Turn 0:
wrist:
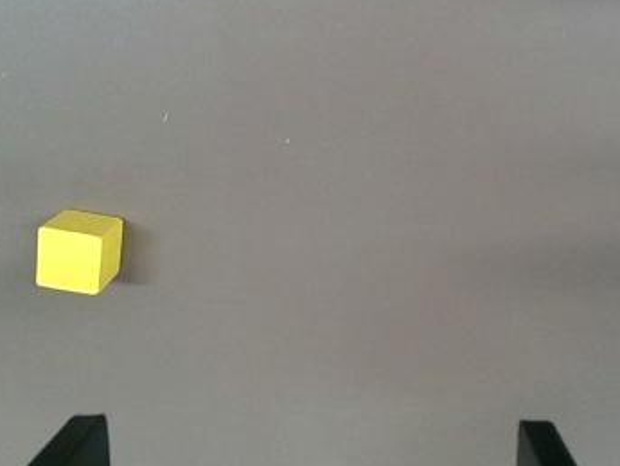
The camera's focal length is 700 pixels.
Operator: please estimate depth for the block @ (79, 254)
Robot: approximately 0.548 m
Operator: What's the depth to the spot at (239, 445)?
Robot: approximately 0.655 m
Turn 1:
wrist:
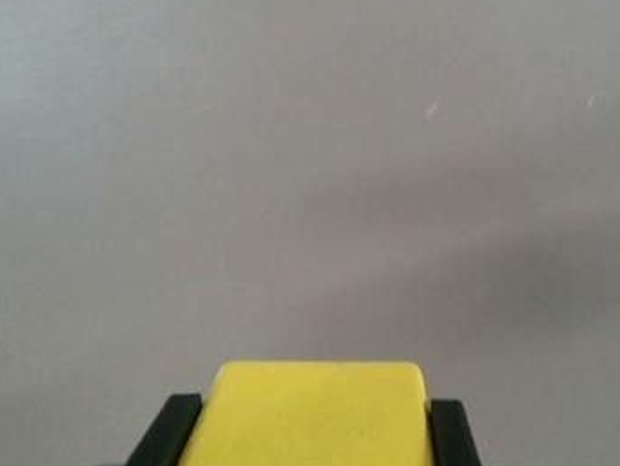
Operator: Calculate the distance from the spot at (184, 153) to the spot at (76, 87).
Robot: approximately 0.069 m
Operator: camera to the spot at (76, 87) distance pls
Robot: approximately 0.395 m
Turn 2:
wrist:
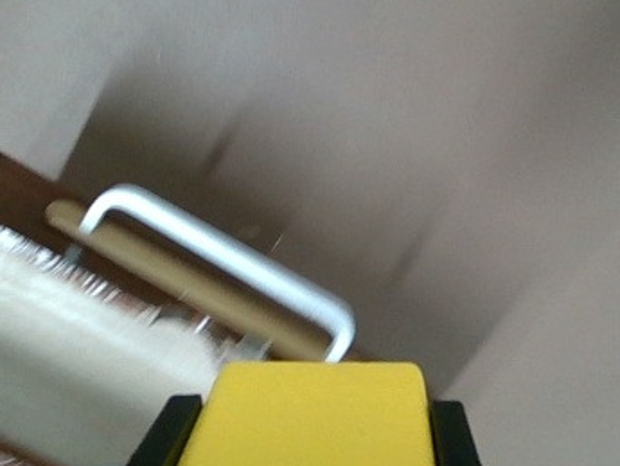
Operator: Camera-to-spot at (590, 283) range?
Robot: approximately 0.546 m
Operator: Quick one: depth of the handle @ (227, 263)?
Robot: approximately 0.388 m
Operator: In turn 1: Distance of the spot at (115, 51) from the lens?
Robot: approximately 0.392 m
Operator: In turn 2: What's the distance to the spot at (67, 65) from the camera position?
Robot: approximately 0.518 m
